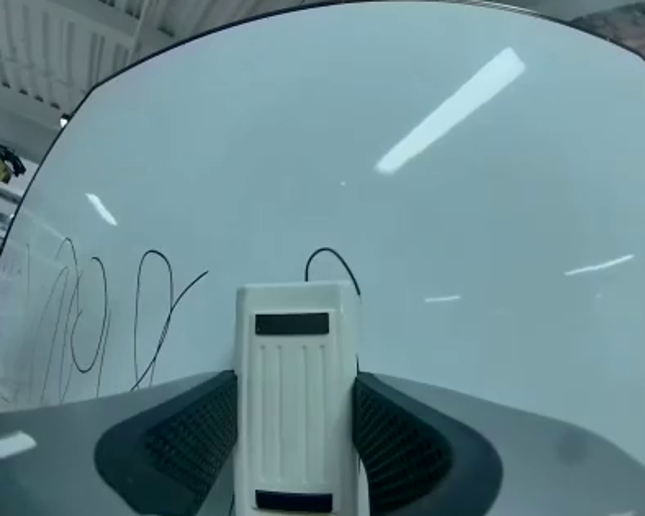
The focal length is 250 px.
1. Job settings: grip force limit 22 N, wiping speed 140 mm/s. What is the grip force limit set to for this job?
22 N
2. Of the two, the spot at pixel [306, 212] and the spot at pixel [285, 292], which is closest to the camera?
The spot at pixel [285, 292]
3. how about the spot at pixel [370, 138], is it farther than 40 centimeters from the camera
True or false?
False
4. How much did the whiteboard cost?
The photo doesn't show a price, so I can't tell what it cost.
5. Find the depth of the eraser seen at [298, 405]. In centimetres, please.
About 8.9 centimeters
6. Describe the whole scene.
A gripper with two dark, textured fingers holds a pale, ribbed block with a black strip near each end. Behind it is a glossy whiteboard reflecting several lights, with dark looping lines drawn on it. A ceiling shows at the upper left.
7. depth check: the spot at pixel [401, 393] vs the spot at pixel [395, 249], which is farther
The spot at pixel [395, 249]
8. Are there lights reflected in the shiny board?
Yes, several.
